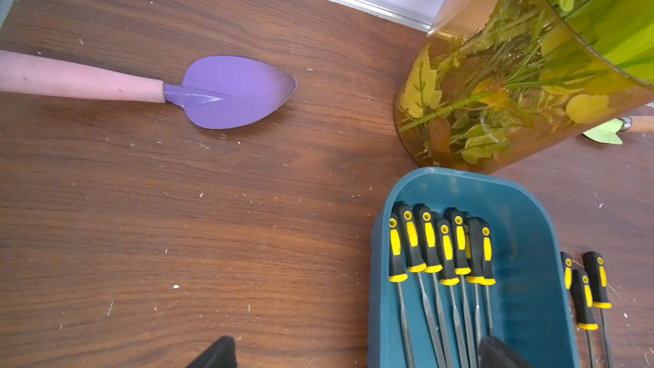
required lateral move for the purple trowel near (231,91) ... Left
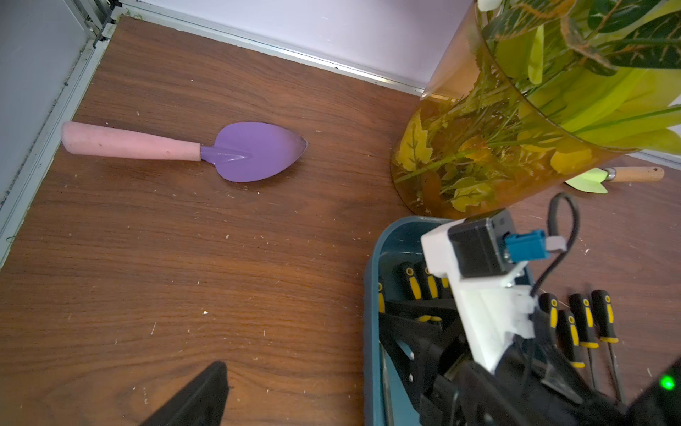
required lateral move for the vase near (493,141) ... Right
